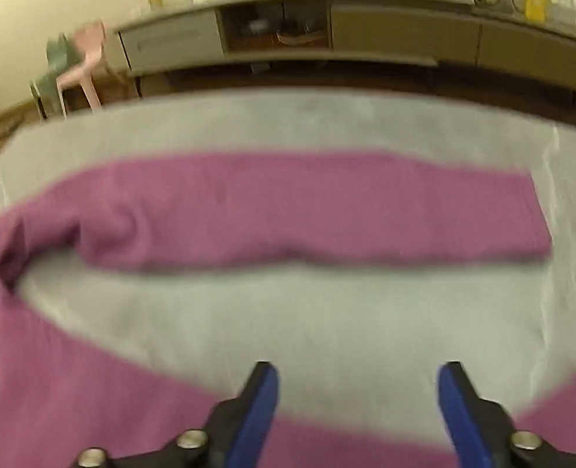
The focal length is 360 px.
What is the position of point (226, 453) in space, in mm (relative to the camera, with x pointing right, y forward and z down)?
(-16, 70, 48)

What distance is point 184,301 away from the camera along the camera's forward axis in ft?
0.97

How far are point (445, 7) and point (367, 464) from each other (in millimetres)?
1408

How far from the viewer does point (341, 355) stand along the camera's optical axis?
24.0 cm

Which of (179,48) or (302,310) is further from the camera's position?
(179,48)

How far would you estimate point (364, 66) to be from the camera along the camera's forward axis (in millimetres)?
1493

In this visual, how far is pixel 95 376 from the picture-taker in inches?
10.21

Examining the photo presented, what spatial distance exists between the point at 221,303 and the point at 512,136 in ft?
1.27

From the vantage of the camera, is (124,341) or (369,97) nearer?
(124,341)

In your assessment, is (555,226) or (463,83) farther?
(463,83)

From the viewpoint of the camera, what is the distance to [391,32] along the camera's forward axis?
1.19 metres

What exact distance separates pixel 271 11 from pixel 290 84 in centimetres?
41.4

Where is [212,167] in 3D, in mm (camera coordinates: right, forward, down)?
(-88, 411, -78)

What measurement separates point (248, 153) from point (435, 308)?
27.7 centimetres

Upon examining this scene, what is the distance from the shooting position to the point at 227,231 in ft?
1.11

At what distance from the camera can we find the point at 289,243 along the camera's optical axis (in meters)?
0.32

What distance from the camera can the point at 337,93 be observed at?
495mm
